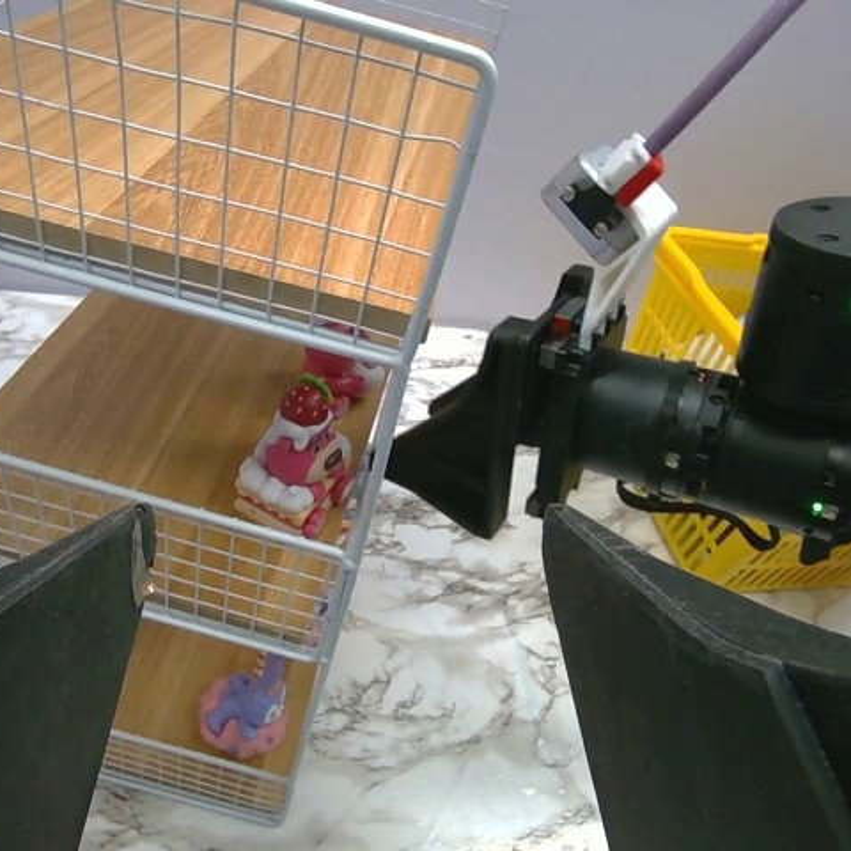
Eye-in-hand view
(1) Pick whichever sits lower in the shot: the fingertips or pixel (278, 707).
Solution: Pixel (278, 707).
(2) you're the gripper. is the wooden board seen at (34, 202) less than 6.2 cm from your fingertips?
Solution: No.
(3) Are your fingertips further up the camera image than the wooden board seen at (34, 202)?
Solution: No.
